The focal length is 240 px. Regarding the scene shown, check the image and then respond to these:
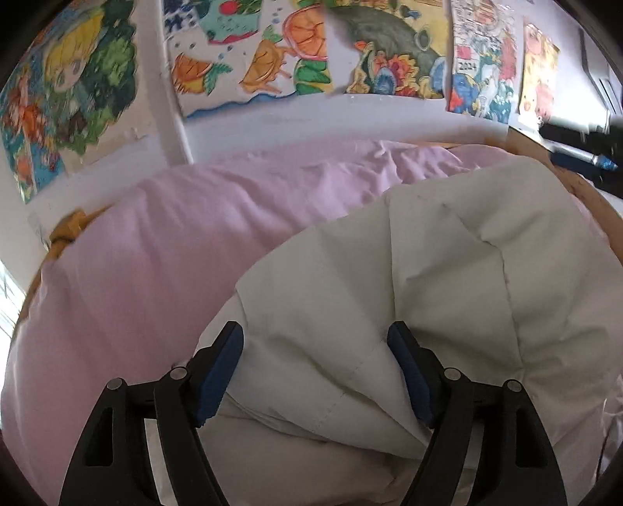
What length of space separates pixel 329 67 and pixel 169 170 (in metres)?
0.31

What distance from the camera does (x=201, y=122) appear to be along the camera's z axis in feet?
1.08

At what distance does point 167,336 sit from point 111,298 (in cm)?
7.2

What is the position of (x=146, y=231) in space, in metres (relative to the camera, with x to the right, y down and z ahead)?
(-0.172, -0.032, 0.203)

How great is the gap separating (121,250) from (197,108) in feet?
0.90

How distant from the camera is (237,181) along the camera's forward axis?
9.94 inches

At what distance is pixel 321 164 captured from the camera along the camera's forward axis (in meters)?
0.29

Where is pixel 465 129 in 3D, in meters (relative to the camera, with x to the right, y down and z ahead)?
(0.376, -0.327, 0.433)

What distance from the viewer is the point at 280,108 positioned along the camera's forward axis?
34.9 cm

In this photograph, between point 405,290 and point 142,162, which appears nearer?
point 405,290

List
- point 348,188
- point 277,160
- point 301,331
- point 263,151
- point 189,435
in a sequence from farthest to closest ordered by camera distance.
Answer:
point 263,151
point 277,160
point 348,188
point 301,331
point 189,435

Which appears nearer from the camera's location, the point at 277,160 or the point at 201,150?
the point at 277,160

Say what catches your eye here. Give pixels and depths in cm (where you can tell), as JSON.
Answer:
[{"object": "pink bed sheet", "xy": [163, 240], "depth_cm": 19.6}, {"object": "large white padded garment", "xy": [447, 280]}]

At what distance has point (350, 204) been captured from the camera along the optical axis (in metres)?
0.25

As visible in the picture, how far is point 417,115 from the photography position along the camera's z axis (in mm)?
402

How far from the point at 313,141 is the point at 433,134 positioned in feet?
0.96

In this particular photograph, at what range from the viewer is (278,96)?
1.082 ft

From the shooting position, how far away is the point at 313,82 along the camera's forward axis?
32.6cm
